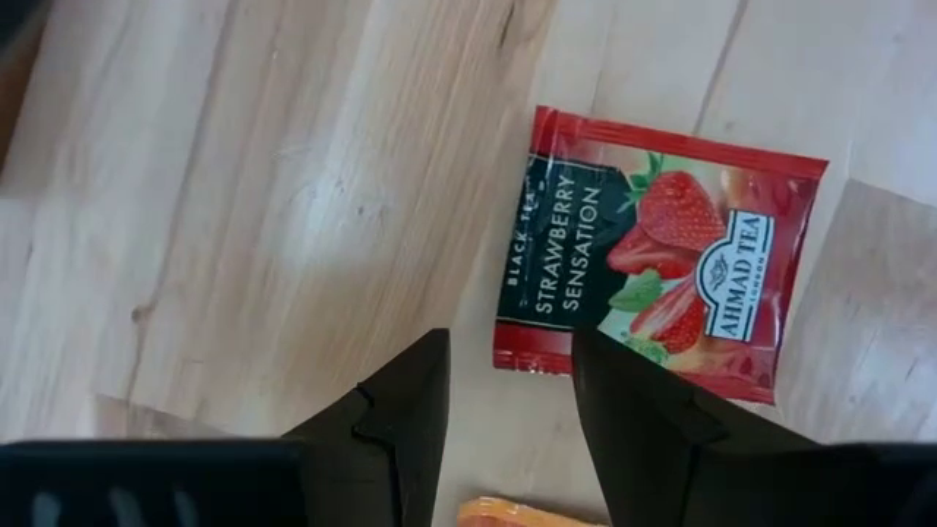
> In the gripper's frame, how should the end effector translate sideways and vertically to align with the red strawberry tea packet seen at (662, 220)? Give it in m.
0.038 m right, 0.026 m up
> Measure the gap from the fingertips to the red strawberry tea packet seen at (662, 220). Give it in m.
approx. 0.051 m
